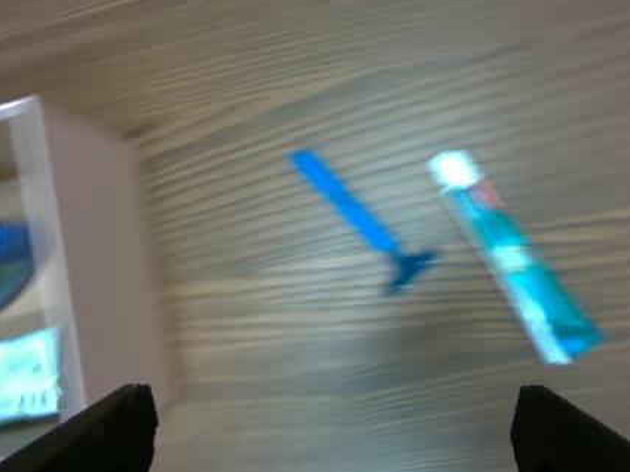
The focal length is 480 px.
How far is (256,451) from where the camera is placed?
1.076ft

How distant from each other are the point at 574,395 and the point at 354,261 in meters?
0.160

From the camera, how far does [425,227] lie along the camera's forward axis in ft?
1.035

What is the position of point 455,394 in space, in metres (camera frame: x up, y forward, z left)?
(-0.102, 0.306, -0.090)

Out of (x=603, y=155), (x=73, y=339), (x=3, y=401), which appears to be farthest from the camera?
(x=3, y=401)

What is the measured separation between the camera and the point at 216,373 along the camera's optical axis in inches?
13.23

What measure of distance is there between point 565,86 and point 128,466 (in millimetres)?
321

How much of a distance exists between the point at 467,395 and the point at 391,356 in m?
0.053

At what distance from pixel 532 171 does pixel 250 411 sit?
246mm

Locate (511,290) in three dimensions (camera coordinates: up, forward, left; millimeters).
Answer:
(-33, 294, -122)

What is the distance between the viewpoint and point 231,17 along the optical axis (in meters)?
0.349

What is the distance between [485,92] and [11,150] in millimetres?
315

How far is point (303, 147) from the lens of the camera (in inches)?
13.12

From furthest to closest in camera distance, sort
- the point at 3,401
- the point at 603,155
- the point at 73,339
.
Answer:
the point at 3,401
the point at 603,155
the point at 73,339

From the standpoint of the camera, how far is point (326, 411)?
1.052 ft

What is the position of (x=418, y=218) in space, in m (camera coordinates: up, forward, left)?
(0.011, 0.317, -0.068)

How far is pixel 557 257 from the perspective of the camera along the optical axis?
0.299 metres

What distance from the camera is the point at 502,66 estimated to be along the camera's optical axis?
312 mm

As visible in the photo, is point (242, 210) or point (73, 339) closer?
point (73, 339)

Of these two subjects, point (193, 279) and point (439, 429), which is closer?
point (439, 429)

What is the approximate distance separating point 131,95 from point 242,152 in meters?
0.098

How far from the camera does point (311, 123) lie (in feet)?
1.093

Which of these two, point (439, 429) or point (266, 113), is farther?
point (266, 113)
